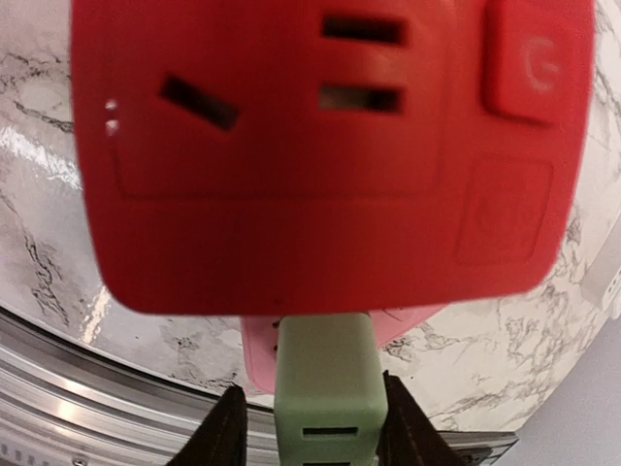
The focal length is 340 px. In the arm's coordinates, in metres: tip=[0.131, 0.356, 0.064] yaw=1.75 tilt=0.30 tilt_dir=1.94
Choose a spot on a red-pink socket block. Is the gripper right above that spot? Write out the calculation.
Red-pink socket block: pixel (259, 330)
Where the gripper would land: (306, 400)
Offset right in the picture ≈ -0.008 m
Offset up in the picture ≈ 0.011 m
Picture right, in the arm's axes = (cos(yaw), sin(yaw)) = (cos(1.75), sin(1.75)) = (-0.178, 0.984)
Picture up, in the arm's axes = (-sin(yaw), cos(yaw)) = (-0.984, -0.178)
Move = offset right × picture right + offset up × picture up = -0.008 × (-0.178, 0.984) + 0.011 × (-0.984, -0.178) = (-0.009, -0.010) m
New position = tip + move = (0.131, 0.356) + (-0.009, -0.010) = (0.122, 0.346) m
Distance to move = √((-0.009)² + (-0.010)²) = 0.013 m
Lined up (within 0.02 m)? 0.013 < 0.02, so yes
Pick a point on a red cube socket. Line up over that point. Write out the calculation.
Red cube socket: pixel (315, 155)
Where the gripper would land: (306, 400)
Offset right in the picture ≈ -0.010 m, ignoring height (the point only appears right of the landing spot because of the viewpoint)
Offset up in the picture ≈ 0.079 m
Picture right, in the arm's axes = (cos(yaw), sin(yaw)) = (cos(1.75), sin(1.75)) = (-0.178, 0.984)
Picture up, in the arm's axes = (-sin(yaw), cos(yaw)) = (-0.984, -0.178)
Move = offset right × picture right + offset up × picture up = -0.010 × (-0.178, 0.984) + 0.079 × (-0.984, -0.178) = (-0.076, -0.024) m
New position = tip + move = (0.131, 0.356) + (-0.076, -0.024) = (0.055, 0.332) m
Distance to move = √((-0.076)² + (-0.024)²) = 0.080 m
Lined up before moving (within 0.02 m)? 0.080 ≥ 0.02, so no
